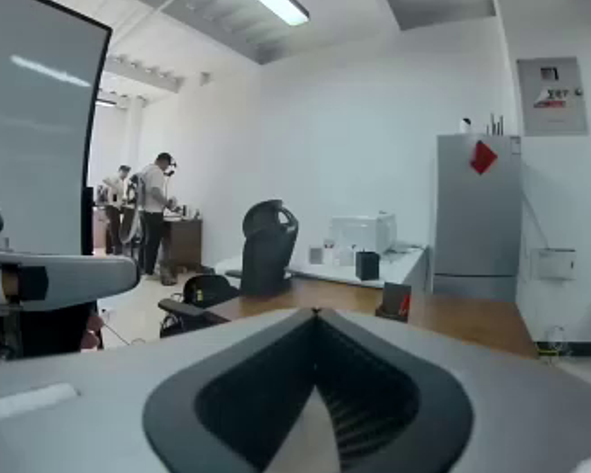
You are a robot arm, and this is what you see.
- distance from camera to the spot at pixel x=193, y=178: 3.5 m
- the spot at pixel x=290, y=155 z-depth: 2.7 m
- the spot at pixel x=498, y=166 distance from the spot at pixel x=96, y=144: 5.1 m
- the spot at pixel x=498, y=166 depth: 1.3 m
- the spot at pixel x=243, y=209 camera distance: 3.1 m
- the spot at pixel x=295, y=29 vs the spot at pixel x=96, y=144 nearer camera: the spot at pixel x=295, y=29
